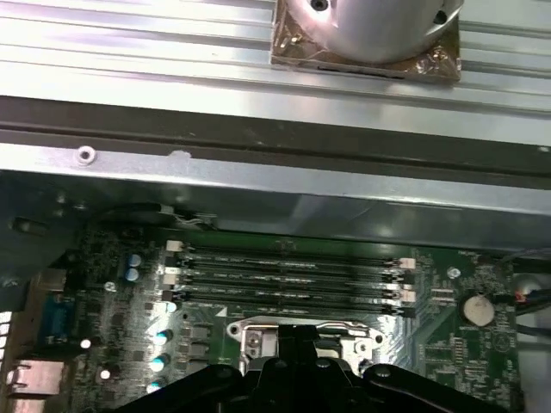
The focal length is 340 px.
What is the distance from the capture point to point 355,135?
3.41 inches

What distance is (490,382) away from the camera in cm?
22.1

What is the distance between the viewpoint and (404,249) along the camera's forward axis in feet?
0.765

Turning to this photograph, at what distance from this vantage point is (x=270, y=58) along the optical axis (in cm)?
27.9

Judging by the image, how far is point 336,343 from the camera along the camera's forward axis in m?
0.215

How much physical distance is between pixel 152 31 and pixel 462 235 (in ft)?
0.913

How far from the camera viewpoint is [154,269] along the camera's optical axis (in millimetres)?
223

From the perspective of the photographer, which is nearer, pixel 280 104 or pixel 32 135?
pixel 32 135

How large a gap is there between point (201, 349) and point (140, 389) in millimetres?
44

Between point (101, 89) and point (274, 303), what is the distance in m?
0.211

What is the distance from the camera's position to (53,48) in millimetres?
271

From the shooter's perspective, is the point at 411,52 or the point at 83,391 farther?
the point at 411,52

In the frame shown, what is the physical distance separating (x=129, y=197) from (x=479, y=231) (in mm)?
180

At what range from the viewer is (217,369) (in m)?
0.111

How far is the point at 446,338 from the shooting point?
22.5 cm

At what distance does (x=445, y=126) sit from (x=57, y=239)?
28.7 centimetres

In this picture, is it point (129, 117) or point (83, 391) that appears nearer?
point (129, 117)

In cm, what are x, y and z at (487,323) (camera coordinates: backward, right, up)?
(-22.8, 14.5, -7.7)

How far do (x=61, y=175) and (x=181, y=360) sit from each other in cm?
16.4

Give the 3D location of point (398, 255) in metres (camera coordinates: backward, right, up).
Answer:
(-0.233, 0.085, -0.031)

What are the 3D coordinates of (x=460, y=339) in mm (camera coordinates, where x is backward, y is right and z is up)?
(-226, 124, -86)

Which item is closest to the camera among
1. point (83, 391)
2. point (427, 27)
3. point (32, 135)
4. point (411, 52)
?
point (32, 135)

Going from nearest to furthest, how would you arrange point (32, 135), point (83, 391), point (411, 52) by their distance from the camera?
point (32, 135) < point (83, 391) < point (411, 52)
